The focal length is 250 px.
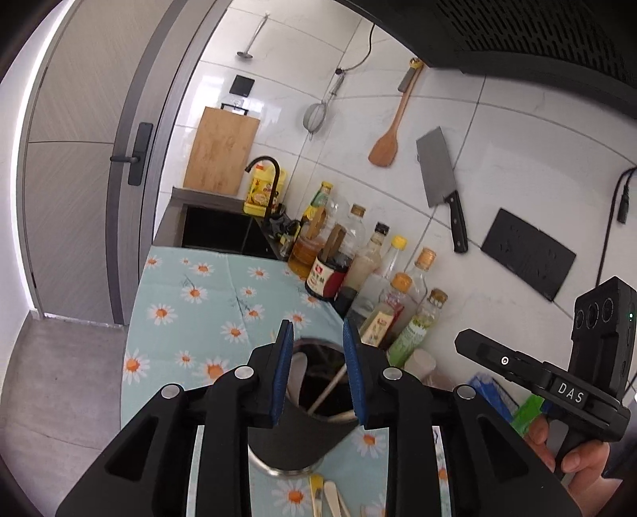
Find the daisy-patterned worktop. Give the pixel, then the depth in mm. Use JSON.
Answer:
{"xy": [191, 302], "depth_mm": 444}

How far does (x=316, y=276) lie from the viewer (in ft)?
2.083

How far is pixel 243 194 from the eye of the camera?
1058 millimetres

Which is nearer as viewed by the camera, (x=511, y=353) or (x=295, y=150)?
(x=511, y=353)

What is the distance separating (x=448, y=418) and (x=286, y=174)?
1121mm

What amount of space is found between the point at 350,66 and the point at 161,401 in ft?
3.901

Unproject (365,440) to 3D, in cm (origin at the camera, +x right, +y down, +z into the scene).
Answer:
(7.0, 27.3, 31.0)

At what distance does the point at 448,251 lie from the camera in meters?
0.445

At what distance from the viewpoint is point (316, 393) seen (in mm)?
266

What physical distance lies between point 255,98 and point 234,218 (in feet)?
1.789

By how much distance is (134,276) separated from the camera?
101.9 centimetres

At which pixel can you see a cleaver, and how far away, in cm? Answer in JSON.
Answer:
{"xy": [438, 167], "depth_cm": 45.6}

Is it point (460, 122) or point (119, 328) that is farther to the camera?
point (119, 328)

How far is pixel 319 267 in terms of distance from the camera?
62.6cm

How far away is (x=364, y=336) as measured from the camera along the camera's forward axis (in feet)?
1.515

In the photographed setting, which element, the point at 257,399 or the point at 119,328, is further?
the point at 119,328

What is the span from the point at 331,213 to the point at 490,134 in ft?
1.484

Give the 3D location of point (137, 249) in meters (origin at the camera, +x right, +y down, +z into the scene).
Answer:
(-0.895, -0.079, 0.966)

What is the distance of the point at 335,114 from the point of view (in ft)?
2.808
